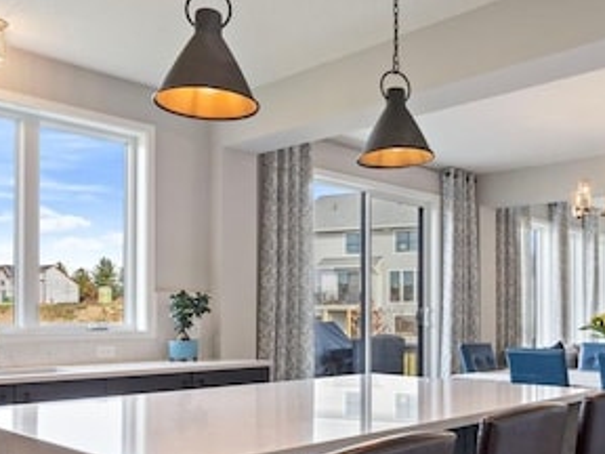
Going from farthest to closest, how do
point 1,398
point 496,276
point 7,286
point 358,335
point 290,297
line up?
point 496,276
point 358,335
point 290,297
point 7,286
point 1,398

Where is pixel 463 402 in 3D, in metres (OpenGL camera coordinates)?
(0.53, -0.58, -2.20)

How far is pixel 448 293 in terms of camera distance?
686 cm

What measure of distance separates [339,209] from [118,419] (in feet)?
14.8

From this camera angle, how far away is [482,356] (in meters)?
6.25

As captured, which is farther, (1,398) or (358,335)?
(358,335)

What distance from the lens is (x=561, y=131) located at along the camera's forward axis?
570cm

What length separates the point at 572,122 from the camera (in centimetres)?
545

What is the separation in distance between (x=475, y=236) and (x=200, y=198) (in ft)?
11.2

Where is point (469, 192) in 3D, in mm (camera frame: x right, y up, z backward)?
(1771, 354, -7284)

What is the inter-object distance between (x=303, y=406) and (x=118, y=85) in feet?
10.6

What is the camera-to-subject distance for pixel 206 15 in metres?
2.25

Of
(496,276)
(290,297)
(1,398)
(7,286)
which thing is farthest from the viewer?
(496,276)

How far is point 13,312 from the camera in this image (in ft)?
14.1

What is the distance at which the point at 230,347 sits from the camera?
16.0 ft

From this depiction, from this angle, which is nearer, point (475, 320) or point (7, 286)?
point (7, 286)

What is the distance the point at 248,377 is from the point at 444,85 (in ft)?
7.44

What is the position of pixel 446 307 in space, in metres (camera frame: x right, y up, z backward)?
(1.46, -0.82, -6.86)

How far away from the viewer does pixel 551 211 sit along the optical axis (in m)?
8.68

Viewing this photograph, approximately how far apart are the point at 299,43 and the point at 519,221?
4.71 meters

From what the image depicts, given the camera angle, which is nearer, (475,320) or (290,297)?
(290,297)

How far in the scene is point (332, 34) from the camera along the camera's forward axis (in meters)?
3.95

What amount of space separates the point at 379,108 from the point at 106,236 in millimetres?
1999
